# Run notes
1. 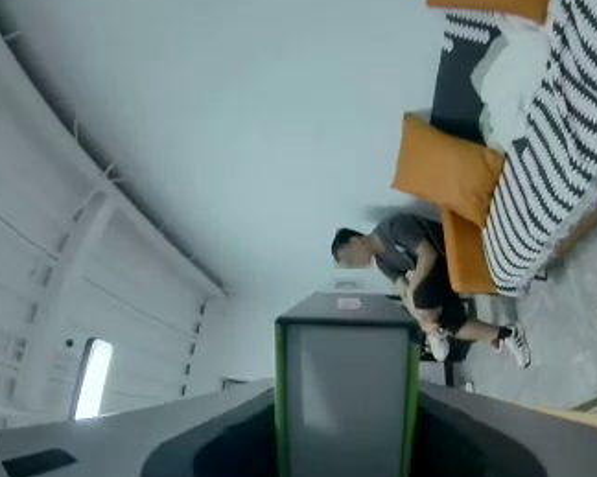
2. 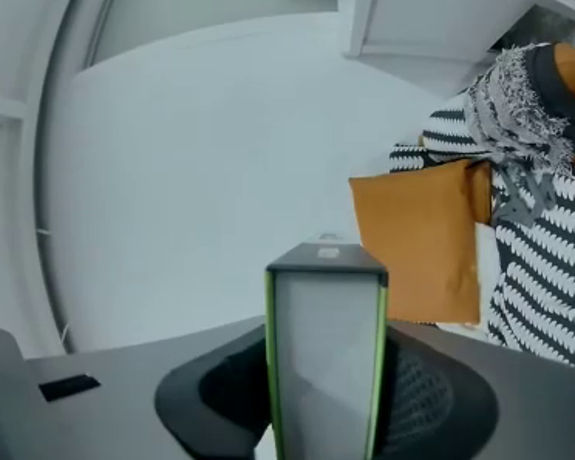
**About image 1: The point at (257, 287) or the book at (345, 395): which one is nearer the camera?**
book at (345, 395)

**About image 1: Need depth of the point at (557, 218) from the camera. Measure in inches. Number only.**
25.2

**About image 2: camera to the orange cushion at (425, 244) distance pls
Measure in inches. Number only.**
25.3

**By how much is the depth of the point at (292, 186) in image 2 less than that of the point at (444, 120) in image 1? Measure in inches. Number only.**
6.9

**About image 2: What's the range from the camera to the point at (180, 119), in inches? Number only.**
39.3

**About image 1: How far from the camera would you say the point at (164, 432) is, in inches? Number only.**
2.4

